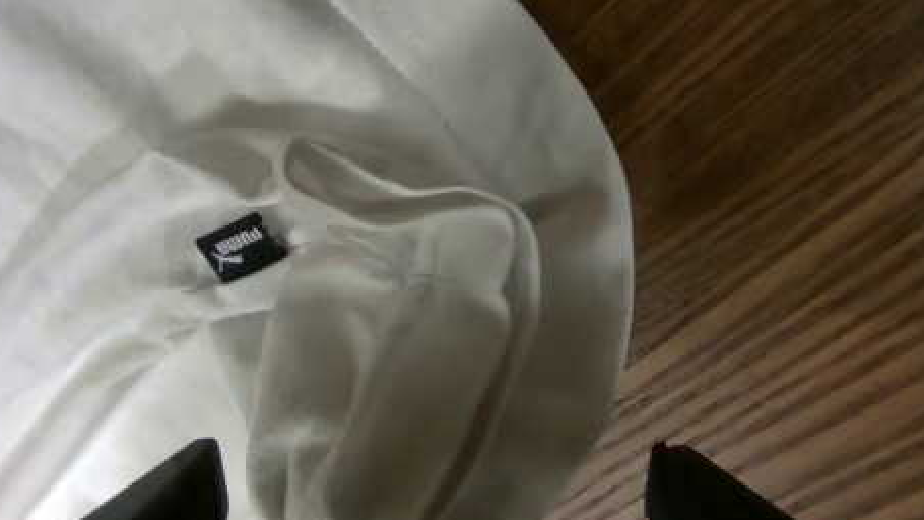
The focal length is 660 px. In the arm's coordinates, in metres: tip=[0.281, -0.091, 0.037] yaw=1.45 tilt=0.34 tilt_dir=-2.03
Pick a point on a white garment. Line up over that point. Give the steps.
White garment: pixel (139, 53)
Spot straight below the gripper: (515, 348)
Offset right in the picture ≈ -0.094 m
Offset up in the picture ≈ 0.054 m
Picture right, in the arm's axes = (cos(yaw), sin(yaw)) = (cos(1.45), sin(1.45)) = (0.121, 0.993)
Picture up, in the arm's axes = (-sin(yaw), cos(yaw)) = (-0.993, 0.121)
Move = offset right × picture right + offset up × picture up = -0.094 × (0.121, 0.993) + 0.054 × (-0.993, 0.121) = (-0.065, -0.087) m
New position = tip + move = (0.281, -0.091) + (-0.065, -0.087) = (0.216, -0.178) m
Length of the move = √((-0.065)² + (-0.087)²) = 0.109 m
Lined up to begin with (within 0.02 m)? 0.109 ≥ 0.02, so no
